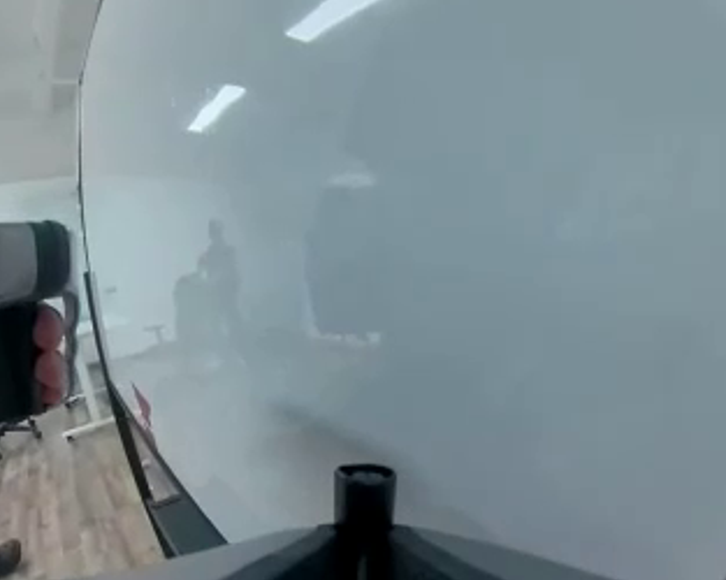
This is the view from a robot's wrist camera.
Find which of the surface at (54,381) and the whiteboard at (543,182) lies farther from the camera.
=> surface at (54,381)
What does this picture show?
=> A close view of a large, glossy whiteboard-like surface with faint reflections of a room, with part of an office-like space and a wooden floor visible on the left.
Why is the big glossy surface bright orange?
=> It isn't orange; it is a pale grey-white.
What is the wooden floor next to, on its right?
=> The dark edge of the large board
